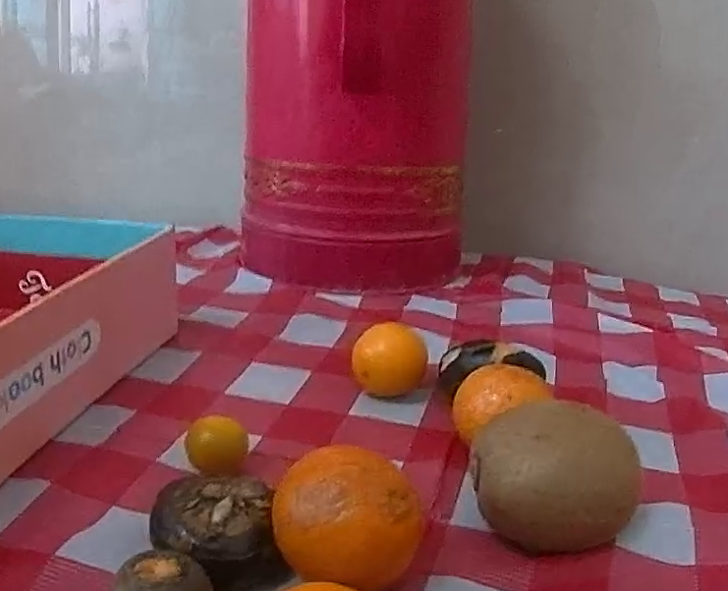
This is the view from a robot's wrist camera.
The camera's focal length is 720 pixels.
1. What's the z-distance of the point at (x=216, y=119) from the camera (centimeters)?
61
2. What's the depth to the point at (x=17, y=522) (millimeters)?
215
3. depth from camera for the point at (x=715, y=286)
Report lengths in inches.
21
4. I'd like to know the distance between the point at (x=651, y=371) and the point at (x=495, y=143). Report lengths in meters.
0.26
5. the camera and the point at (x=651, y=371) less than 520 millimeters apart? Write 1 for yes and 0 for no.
1
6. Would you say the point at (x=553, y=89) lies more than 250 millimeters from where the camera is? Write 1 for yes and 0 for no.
1
